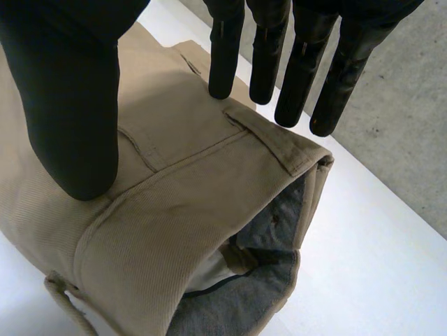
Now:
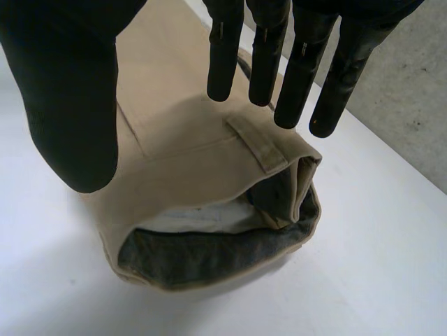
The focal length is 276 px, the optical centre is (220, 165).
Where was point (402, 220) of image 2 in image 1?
[362, 235]
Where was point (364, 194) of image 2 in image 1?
[324, 208]
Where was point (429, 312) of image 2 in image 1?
out of view
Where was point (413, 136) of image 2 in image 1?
[372, 143]
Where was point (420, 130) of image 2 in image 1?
[378, 137]
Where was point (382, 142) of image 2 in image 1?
[343, 149]
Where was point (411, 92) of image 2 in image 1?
[370, 98]
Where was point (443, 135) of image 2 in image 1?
[399, 142]
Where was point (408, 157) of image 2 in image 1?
[367, 164]
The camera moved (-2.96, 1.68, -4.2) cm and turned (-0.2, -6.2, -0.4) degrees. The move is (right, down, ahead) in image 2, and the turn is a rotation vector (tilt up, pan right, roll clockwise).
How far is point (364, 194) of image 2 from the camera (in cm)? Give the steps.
In image 1: (324, 208)
Lens distortion: small
Without the rotation = (324, 208) rotated by (0.2, 6.2, 0.4) degrees = (359, 210)
Shift in y = 210 - 194 = 16 px
Pixels from centre = 210 - 165 = 45 px
Depth = (focal length * move down - pixels from centre * move ahead) / shift = (276 * 1.68 - 45 * (-4.2)) / 16 = (463.68 - (-189)) / 16 = 652.68 / 16 = 40.8 cm
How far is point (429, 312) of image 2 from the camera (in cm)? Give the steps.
In image 1: out of view, so can't triangulate
Depth ≈ 28.2 cm
